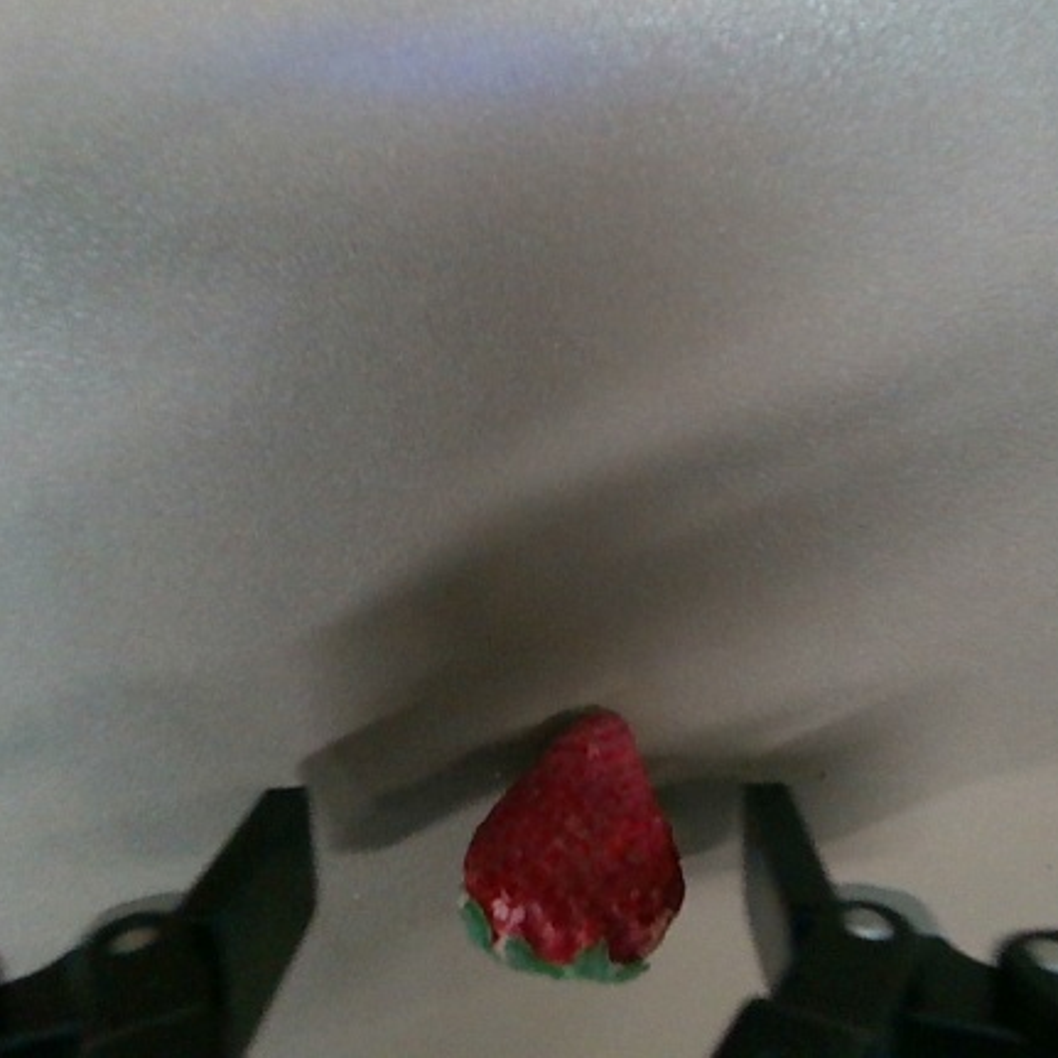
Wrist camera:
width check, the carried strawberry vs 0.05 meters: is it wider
no

